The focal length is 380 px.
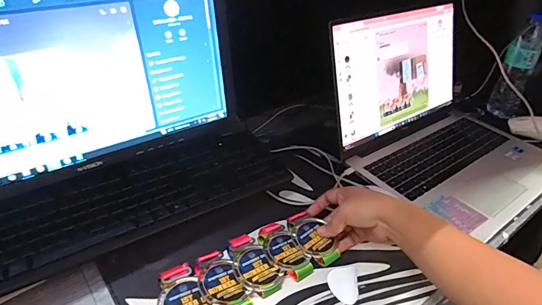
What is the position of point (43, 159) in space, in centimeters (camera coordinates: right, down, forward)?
(-27.4, 0.8, 47.8)

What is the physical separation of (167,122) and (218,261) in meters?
0.209

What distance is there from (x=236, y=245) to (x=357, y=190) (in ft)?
0.573

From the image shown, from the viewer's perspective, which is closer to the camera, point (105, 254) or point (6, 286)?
point (6, 286)

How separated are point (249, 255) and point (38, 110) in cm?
30.2

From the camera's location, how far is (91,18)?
0.452 meters

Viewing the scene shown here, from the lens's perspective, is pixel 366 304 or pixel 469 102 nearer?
pixel 366 304

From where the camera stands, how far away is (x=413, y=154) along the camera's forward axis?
0.685 m

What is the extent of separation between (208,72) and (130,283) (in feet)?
0.971

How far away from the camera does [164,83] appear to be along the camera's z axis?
53.1 centimetres

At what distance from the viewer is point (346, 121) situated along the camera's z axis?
0.658 meters

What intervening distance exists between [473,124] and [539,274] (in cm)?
49.9

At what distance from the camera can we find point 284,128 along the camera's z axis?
83.3 cm

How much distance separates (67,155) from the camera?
49.3 cm

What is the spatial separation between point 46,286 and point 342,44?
0.523 metres

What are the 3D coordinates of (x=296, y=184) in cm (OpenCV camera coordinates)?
(4.3, 5.2, 62.9)

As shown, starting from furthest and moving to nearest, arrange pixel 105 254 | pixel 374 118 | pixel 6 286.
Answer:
pixel 374 118 > pixel 105 254 > pixel 6 286

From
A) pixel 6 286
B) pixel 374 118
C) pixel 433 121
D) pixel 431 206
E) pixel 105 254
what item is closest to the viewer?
pixel 6 286

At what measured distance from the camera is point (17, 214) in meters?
0.508

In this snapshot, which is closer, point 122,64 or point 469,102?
point 122,64

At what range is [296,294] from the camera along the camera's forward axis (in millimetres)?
465

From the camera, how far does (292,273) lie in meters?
0.478

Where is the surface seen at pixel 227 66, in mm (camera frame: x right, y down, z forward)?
(-64, -130, 575)
